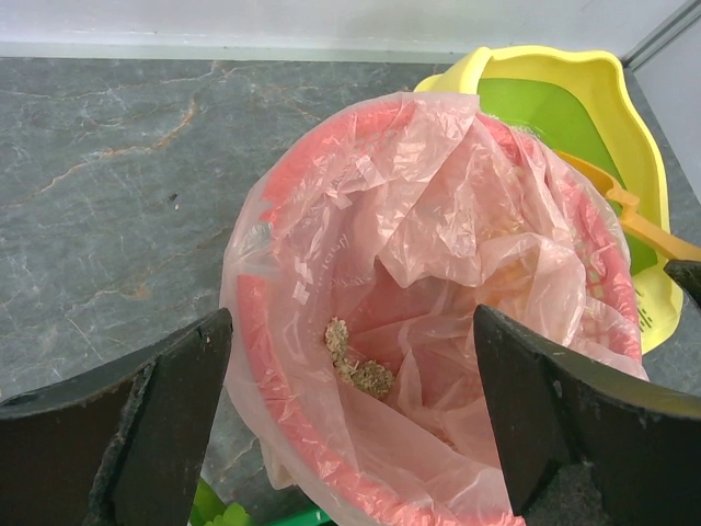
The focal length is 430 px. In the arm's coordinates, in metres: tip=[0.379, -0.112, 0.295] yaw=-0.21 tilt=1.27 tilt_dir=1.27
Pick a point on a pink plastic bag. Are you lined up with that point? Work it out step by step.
Pink plastic bag: at (414, 210)
Going straight down, the gripper lands at: (301, 365)
Gap right in the image: about 0.073 m
Gap up in the image: about 0.107 m
Image right, in the arm's axes = (cos(yaw), sin(yaw)) = (cos(-0.21), sin(-0.21)) = (0.978, -0.208)
Image up, in the arm's axes = (-sin(yaw), cos(yaw)) = (0.208, 0.978)
Move = gap right * image right + gap up * image up = 0.073 * (0.978, -0.208) + 0.107 * (0.208, 0.978) = (0.094, 0.089) m
Target = tip + move = (0.379, -0.112) + (0.094, 0.089) = (0.473, -0.023) m
Length of the move = sqrt(0.094^2 + 0.089^2) = 0.129 m
Lined up (within 0.02 m)? 0.129 >= 0.02, so no
